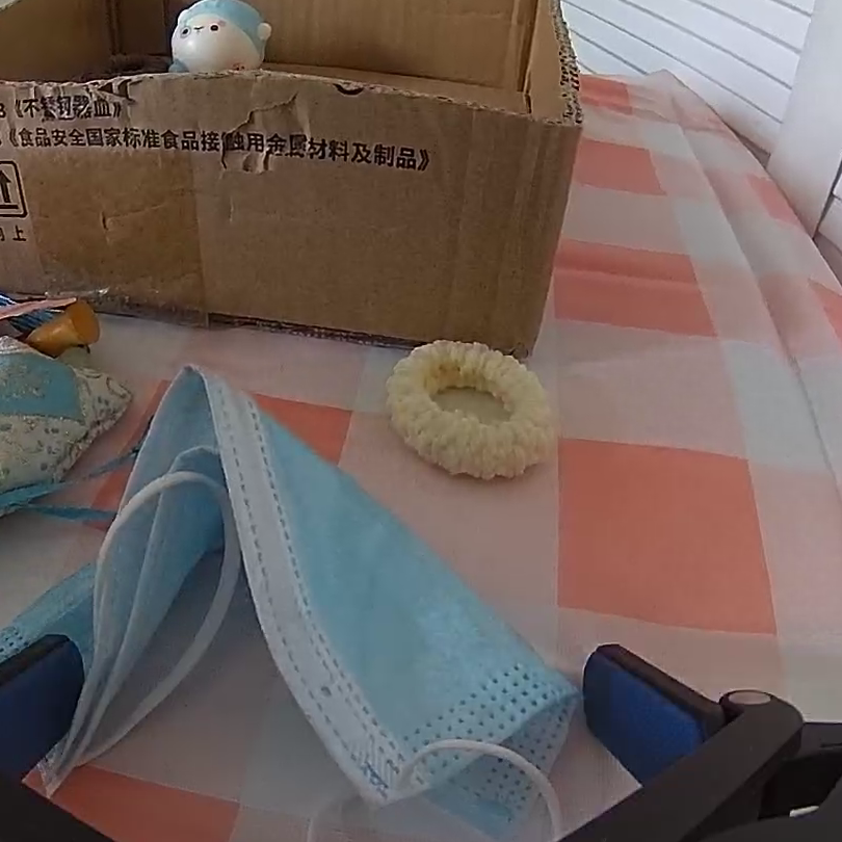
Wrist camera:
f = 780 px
The real-world width of the cream scrunchie at (463, 444) is close to 4.6 cm.
The estimated depth of the blue face mask at (393, 659) from the camera is 11.3 cm.
